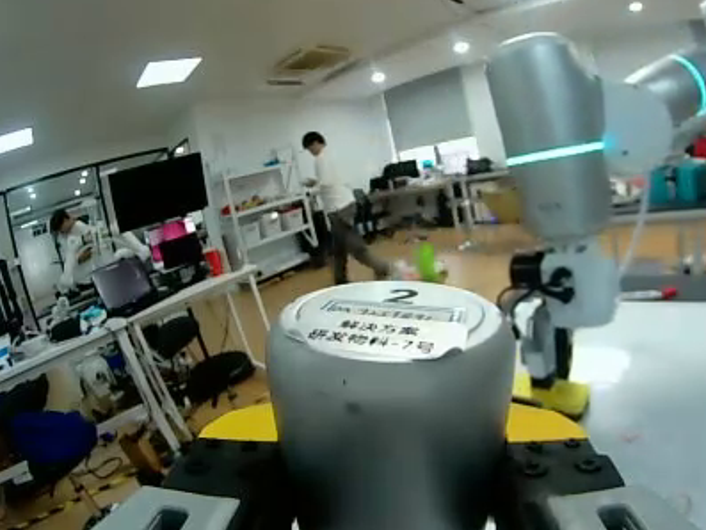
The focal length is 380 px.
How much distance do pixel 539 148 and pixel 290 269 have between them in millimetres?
5052

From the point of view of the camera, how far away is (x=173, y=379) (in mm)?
2343

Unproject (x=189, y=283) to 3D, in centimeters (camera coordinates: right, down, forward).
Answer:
(-94.0, 11.4, 201.8)

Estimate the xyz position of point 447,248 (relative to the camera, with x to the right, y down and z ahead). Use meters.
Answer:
(1.124, -0.198, 4.410)

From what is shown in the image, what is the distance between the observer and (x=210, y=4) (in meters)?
2.190

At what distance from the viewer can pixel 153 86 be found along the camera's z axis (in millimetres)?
3367

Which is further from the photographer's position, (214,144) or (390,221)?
(390,221)

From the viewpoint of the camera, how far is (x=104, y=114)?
11.733 feet

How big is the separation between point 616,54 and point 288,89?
450.2 centimetres

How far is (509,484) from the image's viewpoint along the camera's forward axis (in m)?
0.065

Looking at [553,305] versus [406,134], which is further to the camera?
[406,134]

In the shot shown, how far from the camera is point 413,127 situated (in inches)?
222.75

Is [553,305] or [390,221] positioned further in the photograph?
[390,221]

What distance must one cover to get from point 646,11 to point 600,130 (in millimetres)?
4770

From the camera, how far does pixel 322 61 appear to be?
4094 mm

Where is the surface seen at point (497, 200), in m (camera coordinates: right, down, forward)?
(1.418, -0.640, 3.499)

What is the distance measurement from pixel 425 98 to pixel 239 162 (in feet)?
9.750

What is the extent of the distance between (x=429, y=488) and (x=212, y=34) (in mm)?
3579

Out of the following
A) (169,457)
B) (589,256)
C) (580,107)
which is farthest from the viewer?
(169,457)

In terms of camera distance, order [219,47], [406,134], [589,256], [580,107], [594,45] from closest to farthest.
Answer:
1. [580,107]
2. [589,256]
3. [219,47]
4. [594,45]
5. [406,134]

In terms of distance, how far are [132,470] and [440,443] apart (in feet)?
7.173

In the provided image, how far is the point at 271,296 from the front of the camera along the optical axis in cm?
425.2

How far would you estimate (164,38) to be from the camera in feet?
8.081
